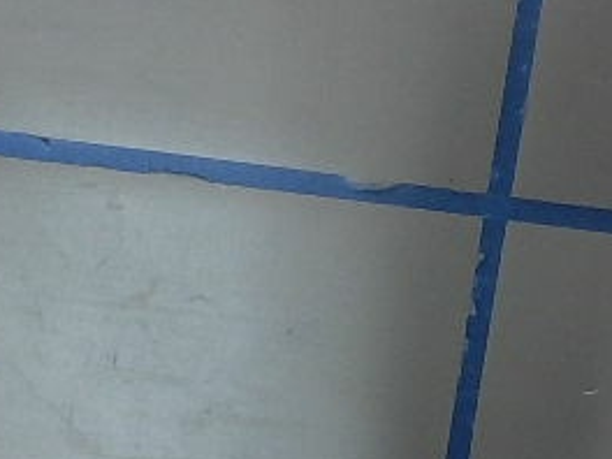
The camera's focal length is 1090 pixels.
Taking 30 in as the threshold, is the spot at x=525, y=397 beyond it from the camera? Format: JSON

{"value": false}

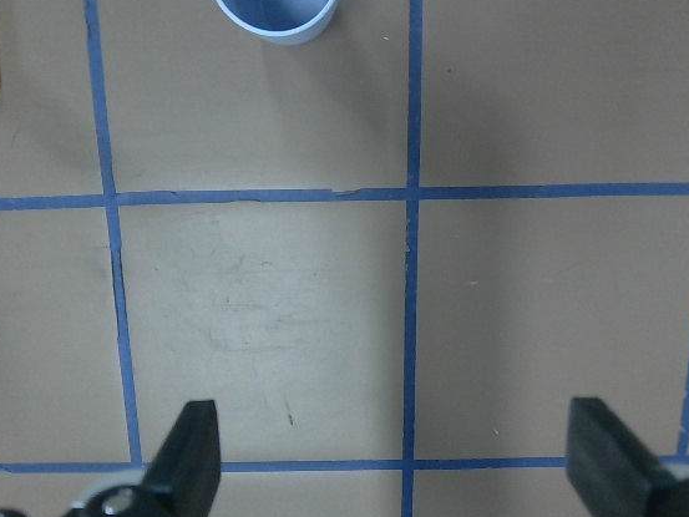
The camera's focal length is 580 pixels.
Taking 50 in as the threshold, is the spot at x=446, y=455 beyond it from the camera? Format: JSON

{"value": false}

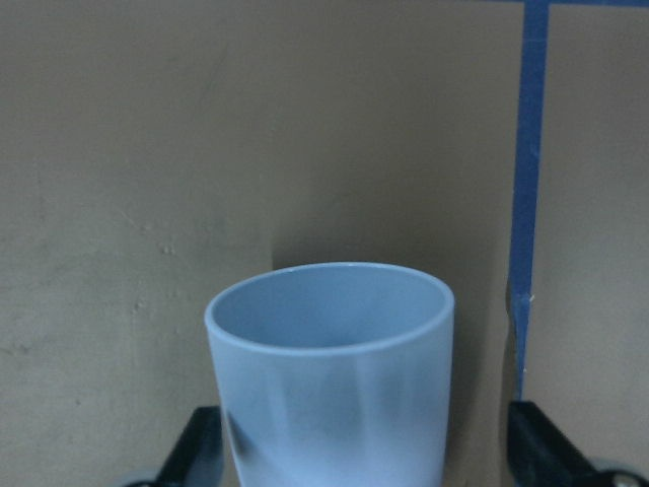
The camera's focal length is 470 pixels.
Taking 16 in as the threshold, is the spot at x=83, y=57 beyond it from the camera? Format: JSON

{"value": false}

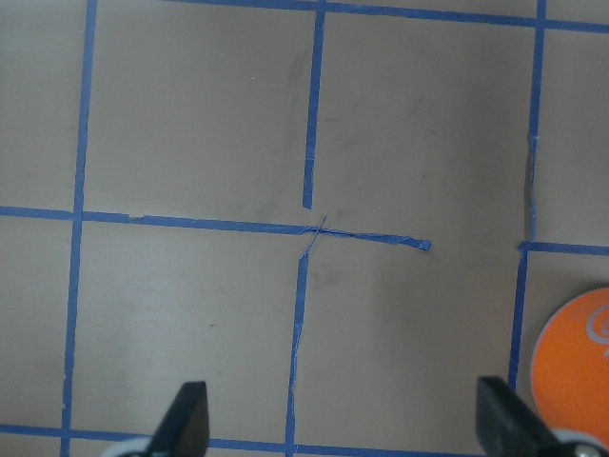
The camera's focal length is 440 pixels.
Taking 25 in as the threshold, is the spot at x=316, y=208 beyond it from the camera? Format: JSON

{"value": false}

